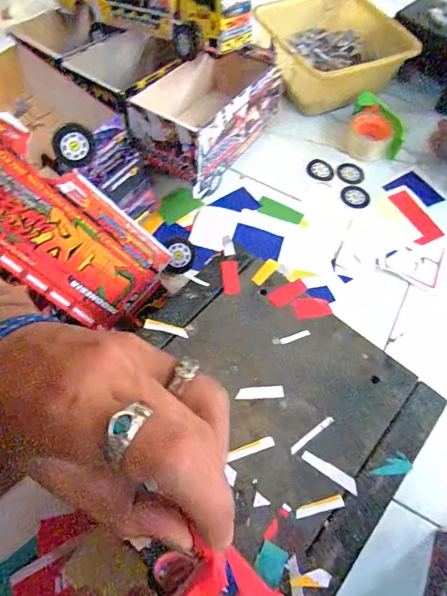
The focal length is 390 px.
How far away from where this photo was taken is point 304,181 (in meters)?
0.765

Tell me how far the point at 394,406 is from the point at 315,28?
2.904ft

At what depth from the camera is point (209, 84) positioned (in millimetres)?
729

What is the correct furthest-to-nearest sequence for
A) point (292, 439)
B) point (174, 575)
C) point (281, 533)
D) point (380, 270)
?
1. point (380, 270)
2. point (292, 439)
3. point (281, 533)
4. point (174, 575)

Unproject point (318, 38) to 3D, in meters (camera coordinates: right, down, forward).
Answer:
(0.219, -0.599, 0.892)

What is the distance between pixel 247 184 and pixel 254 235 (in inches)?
4.83

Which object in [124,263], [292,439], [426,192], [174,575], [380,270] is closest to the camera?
[174,575]

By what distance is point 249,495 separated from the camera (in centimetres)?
33.9

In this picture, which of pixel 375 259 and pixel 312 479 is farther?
pixel 375 259

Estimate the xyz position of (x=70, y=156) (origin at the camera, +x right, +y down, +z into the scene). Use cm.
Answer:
(-18.1, -16.8, 45.8)

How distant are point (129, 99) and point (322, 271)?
41.1cm

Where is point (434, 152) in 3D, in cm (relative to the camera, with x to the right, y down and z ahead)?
(41.4, -28.7, 77.2)

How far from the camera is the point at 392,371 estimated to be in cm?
38.9

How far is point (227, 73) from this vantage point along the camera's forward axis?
71.7 cm

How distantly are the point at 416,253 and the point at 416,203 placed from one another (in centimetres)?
11.1

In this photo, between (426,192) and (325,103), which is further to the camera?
(325,103)

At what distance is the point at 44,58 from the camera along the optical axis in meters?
0.630

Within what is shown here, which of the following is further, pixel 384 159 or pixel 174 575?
pixel 384 159

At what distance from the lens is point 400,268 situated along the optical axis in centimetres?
68.7

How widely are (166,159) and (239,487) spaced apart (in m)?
0.477

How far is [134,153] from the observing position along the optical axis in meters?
0.606

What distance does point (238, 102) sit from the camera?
1.996 feet

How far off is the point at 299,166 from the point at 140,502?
0.720 metres
